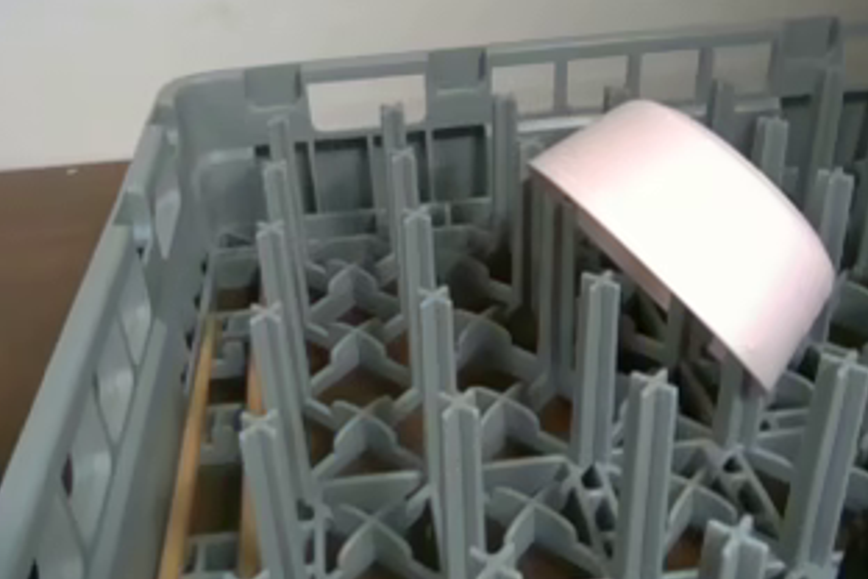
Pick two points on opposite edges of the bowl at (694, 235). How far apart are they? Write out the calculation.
Actual size ≈ 10.3 cm
Opposite edges: (589, 126), (810, 330)
Size in the image = √((810 - 589)² + (330 - 126)²) = 301 px
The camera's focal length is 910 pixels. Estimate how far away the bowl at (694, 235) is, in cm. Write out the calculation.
Distance = focal length · actual size / size in the image = 910 · 10.3 / 301 = 31.1 cm
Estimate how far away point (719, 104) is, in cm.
46.9
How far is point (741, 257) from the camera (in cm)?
29.2
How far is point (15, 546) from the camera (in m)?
0.201
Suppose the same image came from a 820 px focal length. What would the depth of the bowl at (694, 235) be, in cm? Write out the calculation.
Distance = focal length · actual size / size in the image = 820 · 10.3 / 301 = 28.1 cm
